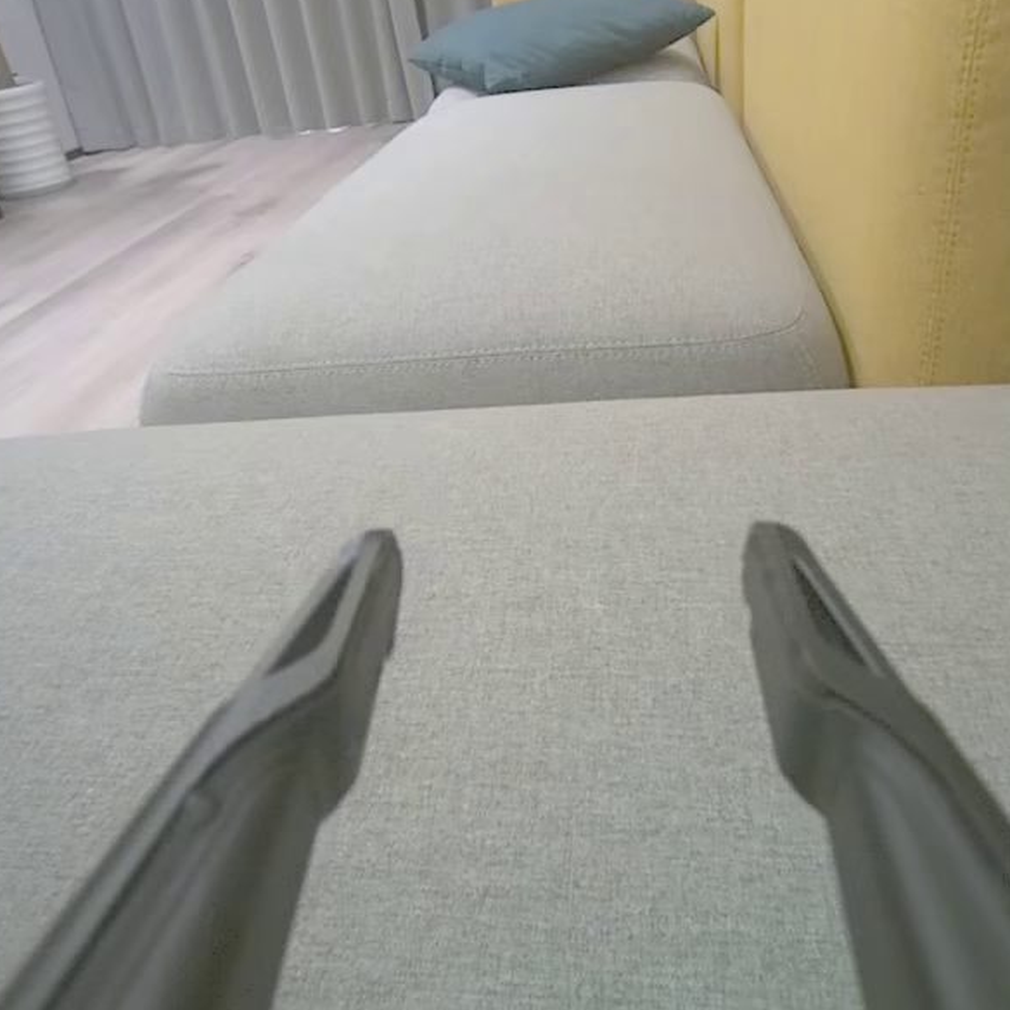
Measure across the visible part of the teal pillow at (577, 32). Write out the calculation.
True span ≈ 53.6 cm
Endpoints: (431, 74), (690, 1)
Span in the image = √((690 - 431)² + (74 - 1)²) = 269 px
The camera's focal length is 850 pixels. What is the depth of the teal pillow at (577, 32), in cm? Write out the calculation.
Depth = focal length · true span / span in the image = 850 · 53.6 / 269 = 169.4 cm
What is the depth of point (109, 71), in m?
3.684
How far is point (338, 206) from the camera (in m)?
0.945
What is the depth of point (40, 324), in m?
1.871
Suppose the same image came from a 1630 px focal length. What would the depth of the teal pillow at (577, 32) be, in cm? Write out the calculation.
Depth = focal length · true span / span in the image = 1630 · 53.6 / 269 = 324.8 cm
